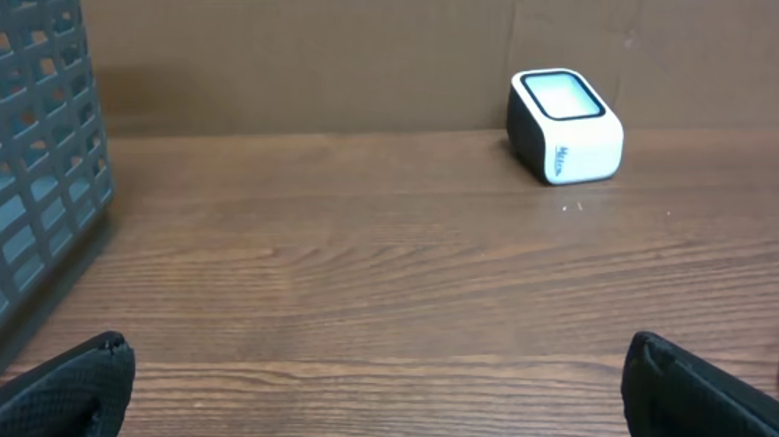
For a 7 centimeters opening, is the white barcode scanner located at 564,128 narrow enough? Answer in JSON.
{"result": false}
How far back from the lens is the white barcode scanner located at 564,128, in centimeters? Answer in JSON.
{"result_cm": 47.3}
